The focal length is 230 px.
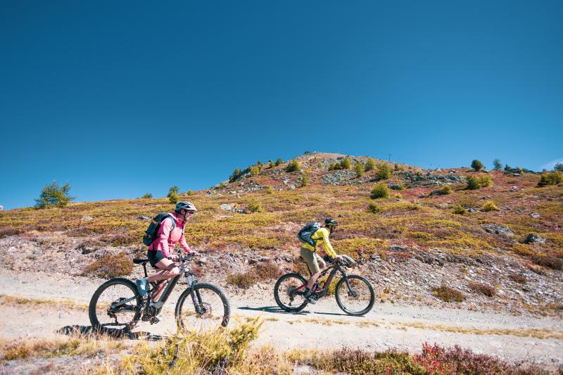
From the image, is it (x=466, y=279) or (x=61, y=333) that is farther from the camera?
(x=466, y=279)

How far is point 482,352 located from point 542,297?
10.1 m

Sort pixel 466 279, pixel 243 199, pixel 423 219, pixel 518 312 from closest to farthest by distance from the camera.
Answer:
pixel 518 312
pixel 466 279
pixel 423 219
pixel 243 199

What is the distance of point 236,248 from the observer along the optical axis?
15.6 meters

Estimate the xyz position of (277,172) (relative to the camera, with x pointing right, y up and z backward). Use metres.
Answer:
(-1.23, 4.93, -74.38)

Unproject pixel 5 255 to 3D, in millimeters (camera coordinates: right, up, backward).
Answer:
(-17194, -4205, -14531)

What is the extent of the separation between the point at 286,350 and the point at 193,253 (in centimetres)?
305

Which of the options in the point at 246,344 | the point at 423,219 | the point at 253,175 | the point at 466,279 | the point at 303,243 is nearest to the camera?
the point at 246,344

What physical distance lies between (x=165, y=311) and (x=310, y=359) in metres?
4.97

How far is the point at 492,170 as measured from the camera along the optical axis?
6675 centimetres

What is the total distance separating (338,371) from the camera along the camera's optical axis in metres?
4.54

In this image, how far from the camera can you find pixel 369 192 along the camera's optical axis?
49.2m

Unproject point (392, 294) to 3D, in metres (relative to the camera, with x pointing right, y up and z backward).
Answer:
(5.55, -5.36, -11.70)

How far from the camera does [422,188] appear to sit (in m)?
52.7

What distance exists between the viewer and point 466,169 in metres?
69.6

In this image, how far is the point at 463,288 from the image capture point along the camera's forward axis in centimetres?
1235

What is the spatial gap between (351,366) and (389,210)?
91.8 feet

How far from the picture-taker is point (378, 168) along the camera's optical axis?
73.9 metres

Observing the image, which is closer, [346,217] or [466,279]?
[466,279]

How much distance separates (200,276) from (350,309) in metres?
7.74

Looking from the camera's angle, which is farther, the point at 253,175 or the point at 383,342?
the point at 253,175

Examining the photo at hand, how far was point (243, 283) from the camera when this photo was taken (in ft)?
38.4

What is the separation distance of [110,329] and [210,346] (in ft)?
11.6
